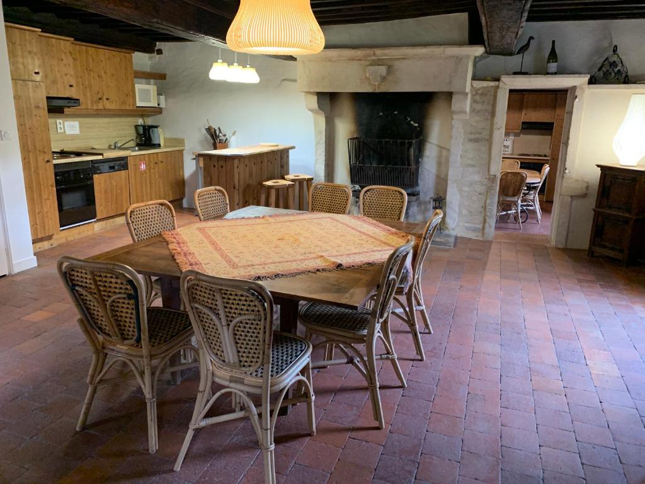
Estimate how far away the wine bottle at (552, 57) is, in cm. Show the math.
Endpoints: (553, 39), (551, 74)
True size ≈ 36.0 cm
Size in pixels = sqrt((553 - 551)^2 + (74 - 39)^2) = 35 px
Focal length ≈ 480 px
Depth = focal length * true size / size in pixels = 480 * 36.0 / 35 = 493.7 cm
